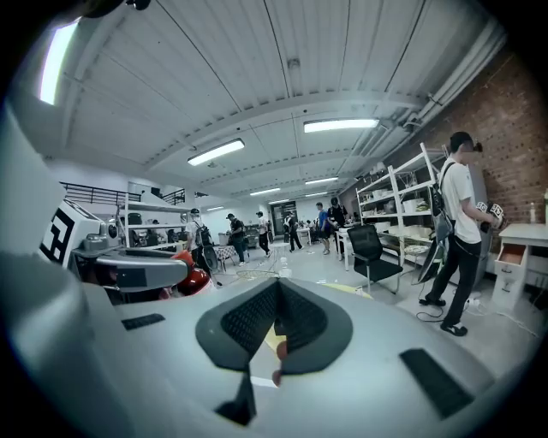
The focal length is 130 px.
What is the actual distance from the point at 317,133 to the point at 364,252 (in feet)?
16.15

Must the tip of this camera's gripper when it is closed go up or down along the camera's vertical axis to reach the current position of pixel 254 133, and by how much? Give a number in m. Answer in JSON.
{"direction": "up", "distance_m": 3.287}

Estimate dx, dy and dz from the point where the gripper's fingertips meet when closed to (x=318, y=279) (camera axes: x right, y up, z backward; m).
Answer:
(1.840, -2.558, -4.661)

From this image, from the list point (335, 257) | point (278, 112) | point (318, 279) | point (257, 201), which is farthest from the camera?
point (257, 201)

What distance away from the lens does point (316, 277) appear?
495.0 cm

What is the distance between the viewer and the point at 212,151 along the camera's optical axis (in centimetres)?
421.3

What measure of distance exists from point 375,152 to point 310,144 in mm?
3587

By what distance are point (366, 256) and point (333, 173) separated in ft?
27.40

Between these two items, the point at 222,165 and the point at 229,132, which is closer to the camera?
the point at 229,132

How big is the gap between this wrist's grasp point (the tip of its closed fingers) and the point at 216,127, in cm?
498.5

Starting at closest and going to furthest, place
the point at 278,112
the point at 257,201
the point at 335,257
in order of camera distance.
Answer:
the point at 278,112 → the point at 335,257 → the point at 257,201

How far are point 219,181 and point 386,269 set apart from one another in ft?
31.25

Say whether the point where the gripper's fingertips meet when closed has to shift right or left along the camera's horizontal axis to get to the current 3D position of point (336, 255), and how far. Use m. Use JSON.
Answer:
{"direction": "right", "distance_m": 3.819}

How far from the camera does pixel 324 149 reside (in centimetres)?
622.6

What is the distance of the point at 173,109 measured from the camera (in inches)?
104.39

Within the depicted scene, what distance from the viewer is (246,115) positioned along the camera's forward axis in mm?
3364

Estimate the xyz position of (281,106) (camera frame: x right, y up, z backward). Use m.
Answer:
(0.248, 3.110, -3.087)

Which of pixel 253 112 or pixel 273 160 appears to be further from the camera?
pixel 273 160

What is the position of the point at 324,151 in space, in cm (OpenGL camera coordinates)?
(287.8, 346.9, -646.2)

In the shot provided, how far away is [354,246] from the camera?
10.163ft

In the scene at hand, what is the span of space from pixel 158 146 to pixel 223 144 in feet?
10.00

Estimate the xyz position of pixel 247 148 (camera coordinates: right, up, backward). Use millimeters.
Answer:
(-1198, 3112, -5640)

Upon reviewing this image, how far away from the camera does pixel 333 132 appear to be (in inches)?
187.78

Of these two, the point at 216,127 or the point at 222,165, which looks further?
the point at 222,165

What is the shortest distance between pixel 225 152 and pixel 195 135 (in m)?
1.30

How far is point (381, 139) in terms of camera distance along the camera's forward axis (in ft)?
13.67

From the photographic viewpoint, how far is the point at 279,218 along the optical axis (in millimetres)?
10809
